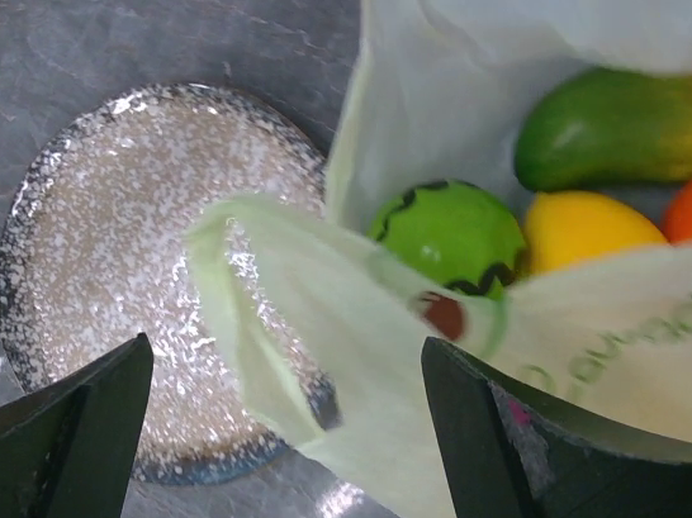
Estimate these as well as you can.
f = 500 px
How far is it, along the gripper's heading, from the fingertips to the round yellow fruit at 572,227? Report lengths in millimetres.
around 87 millimetres
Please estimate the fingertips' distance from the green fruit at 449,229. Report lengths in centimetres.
around 10.9 centimetres
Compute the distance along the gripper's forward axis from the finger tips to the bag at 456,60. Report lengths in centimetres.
around 13.4 centimetres
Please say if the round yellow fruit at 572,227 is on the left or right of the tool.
right
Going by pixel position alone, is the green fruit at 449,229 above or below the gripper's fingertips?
above
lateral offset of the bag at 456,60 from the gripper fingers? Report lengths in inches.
right by 3.0 inches
